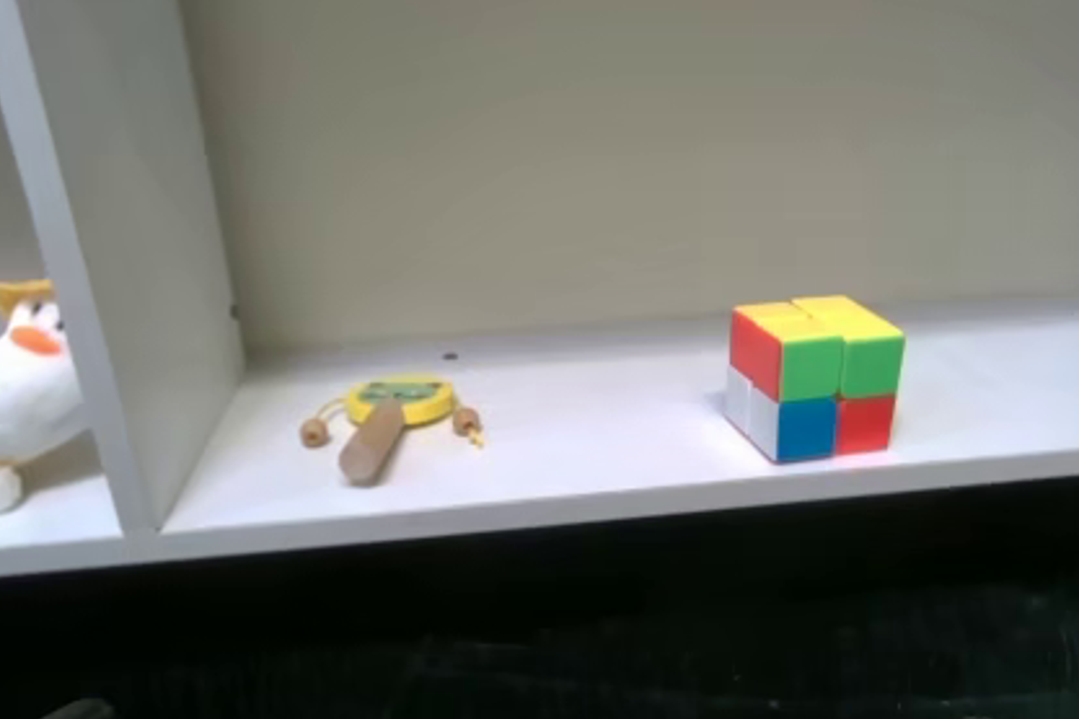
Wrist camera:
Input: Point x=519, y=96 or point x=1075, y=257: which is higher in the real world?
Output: point x=519, y=96
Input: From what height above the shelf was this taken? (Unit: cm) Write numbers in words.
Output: sixteen centimetres
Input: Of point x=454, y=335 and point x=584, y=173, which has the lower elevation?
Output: point x=454, y=335
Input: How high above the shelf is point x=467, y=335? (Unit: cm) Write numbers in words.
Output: zero centimetres
